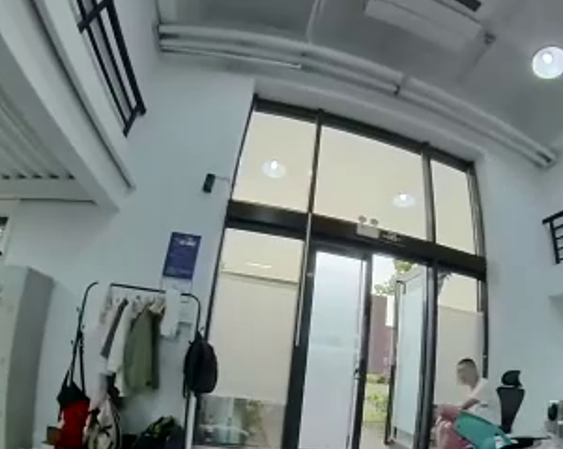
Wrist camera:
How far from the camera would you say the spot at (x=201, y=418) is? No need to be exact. 7 feet
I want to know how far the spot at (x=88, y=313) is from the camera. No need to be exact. 7 feet
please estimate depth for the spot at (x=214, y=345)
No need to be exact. 8 feet
